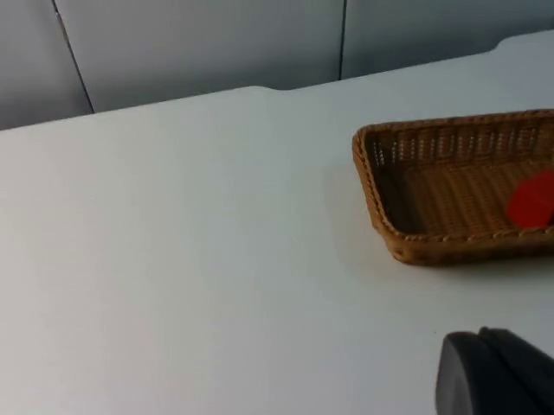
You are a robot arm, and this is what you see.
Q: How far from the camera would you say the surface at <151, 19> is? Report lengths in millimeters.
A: approximately 753 millimeters
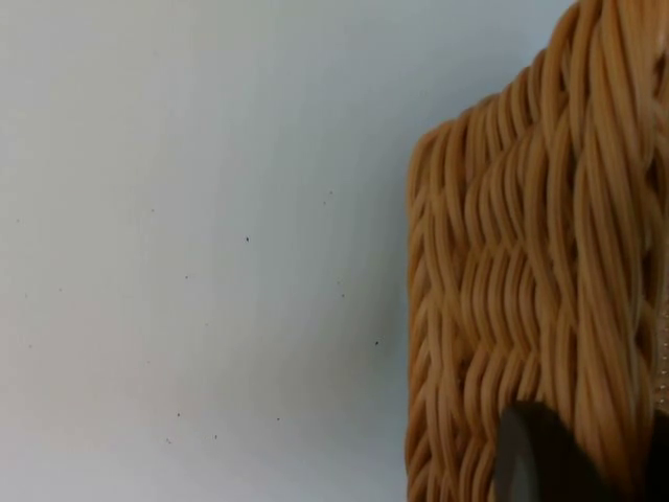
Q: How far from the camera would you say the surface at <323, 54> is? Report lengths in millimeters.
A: approximately 260 millimeters
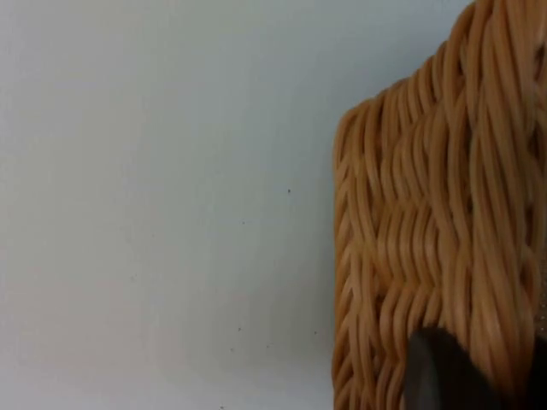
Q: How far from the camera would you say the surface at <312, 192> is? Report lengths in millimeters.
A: approximately 249 millimeters
